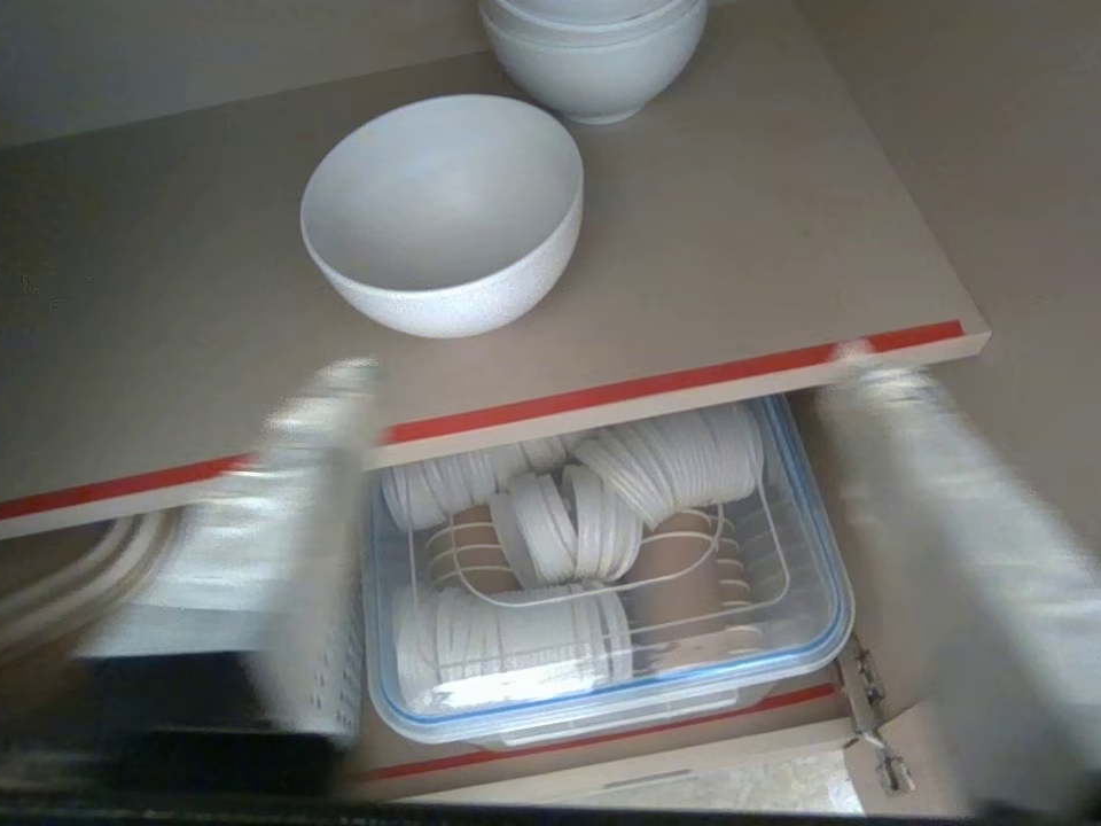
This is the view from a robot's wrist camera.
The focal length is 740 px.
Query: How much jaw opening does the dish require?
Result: 0.118 m
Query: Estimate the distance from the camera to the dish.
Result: 0.345 m
